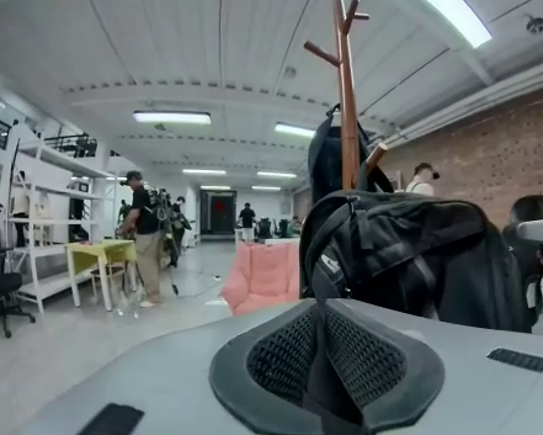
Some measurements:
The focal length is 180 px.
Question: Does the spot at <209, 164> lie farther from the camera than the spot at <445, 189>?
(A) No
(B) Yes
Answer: B

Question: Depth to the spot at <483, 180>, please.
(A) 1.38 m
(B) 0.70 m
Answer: A

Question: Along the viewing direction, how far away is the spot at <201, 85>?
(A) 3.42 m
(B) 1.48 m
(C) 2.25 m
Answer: C

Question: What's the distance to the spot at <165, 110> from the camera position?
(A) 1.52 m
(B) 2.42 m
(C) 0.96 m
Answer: B

